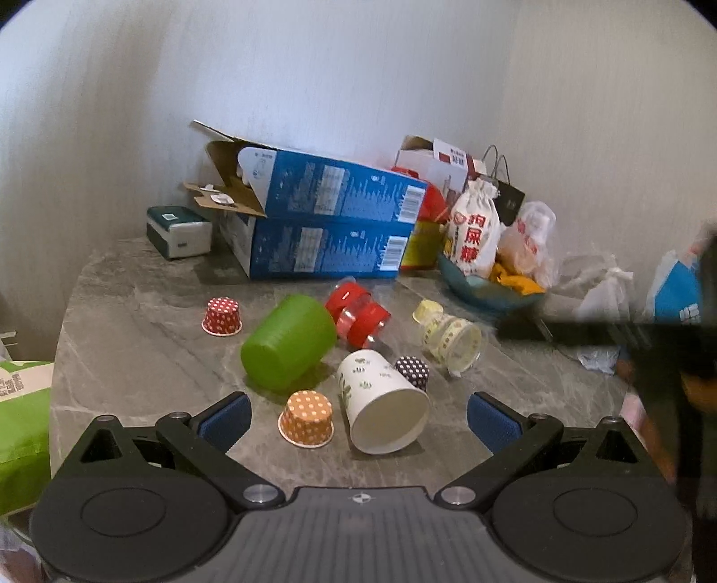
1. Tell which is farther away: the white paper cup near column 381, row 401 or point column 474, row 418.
The white paper cup near column 381, row 401
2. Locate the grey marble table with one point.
column 134, row 323
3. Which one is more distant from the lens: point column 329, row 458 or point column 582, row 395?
Point column 582, row 395
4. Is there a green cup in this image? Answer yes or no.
Yes
